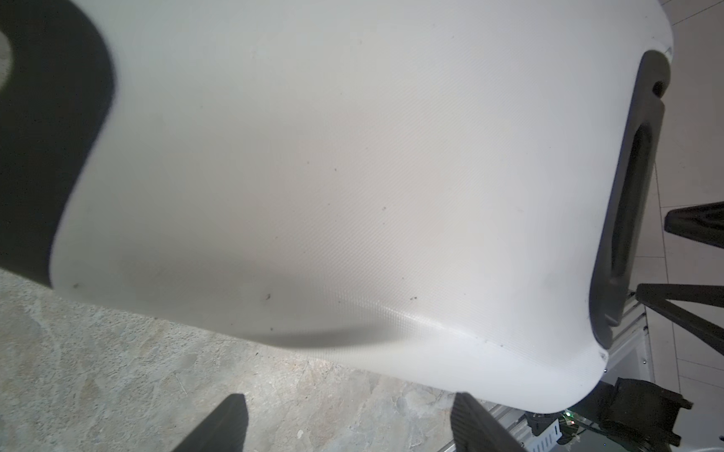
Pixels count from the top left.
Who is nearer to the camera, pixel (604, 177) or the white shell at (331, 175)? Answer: white shell at (331, 175)
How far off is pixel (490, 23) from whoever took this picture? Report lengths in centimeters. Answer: 12.9
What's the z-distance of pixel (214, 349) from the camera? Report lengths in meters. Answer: 0.264
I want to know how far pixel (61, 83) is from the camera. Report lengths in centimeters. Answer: 7.6
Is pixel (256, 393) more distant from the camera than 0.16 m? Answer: Yes.
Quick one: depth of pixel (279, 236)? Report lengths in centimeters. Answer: 9.3
